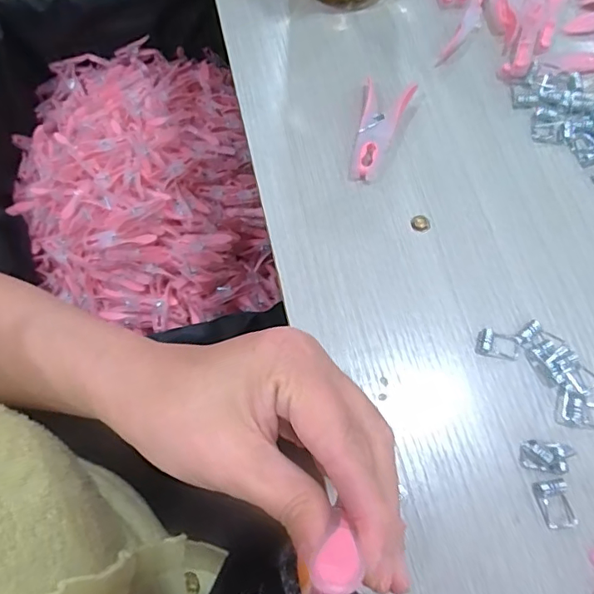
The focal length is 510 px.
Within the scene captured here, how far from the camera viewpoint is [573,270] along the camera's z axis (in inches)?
12.16

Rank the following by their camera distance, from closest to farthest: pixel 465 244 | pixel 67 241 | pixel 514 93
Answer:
pixel 465 244
pixel 514 93
pixel 67 241

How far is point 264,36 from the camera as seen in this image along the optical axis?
38.4cm

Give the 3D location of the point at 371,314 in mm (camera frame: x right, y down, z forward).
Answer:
(44, 10, 302)

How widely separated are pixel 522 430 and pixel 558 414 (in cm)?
2.2

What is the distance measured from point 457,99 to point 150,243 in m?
0.492

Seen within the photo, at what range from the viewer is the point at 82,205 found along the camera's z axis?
0.722m

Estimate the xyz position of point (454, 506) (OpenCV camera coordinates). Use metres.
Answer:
(0.082, 0.109, 0.264)

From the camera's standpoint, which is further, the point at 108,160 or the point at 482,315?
the point at 108,160

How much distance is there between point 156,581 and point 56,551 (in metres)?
0.092

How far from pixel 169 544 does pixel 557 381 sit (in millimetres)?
241

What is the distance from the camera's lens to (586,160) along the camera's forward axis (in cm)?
33.3

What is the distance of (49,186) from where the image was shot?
29.73 inches

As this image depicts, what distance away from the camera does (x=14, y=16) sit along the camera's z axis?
0.872 m

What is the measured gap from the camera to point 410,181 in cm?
33.2

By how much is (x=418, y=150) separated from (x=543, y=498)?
8.75 inches

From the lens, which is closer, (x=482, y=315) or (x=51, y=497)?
(x=51, y=497)

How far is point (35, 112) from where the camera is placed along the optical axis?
3.112ft

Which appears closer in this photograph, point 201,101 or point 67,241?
point 67,241

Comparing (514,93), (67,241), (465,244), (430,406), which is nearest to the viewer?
(430,406)

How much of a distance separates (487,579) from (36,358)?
0.805 ft

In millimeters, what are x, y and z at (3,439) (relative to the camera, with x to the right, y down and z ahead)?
(-126, 61, 218)

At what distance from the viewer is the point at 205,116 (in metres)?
0.884
